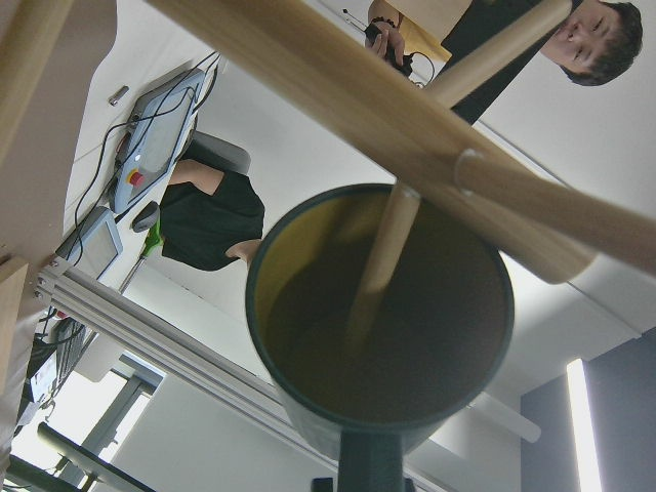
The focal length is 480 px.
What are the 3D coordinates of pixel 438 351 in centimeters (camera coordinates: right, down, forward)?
(4.2, 4.0, 18.5)

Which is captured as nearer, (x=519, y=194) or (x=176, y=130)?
(x=519, y=194)

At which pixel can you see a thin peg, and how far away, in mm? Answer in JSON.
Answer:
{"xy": [381, 252], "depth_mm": 157}

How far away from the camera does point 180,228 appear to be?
6.174 ft

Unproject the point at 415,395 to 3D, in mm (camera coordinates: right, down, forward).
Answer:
(33, 55, 179)

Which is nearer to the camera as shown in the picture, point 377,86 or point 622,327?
point 377,86

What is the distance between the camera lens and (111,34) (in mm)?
399

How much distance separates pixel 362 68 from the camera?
0.412ft

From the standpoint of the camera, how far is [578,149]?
88.81 inches

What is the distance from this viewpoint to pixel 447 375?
177 mm

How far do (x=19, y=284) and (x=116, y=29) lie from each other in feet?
0.98

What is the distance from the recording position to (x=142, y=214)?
1.31 metres

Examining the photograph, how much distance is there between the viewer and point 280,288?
16.2 centimetres

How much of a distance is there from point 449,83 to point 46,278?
0.59 meters

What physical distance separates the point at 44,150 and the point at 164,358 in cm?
29.8

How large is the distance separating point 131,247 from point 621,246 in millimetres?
1501

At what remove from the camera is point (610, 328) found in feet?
9.31

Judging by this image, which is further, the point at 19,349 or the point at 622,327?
the point at 622,327
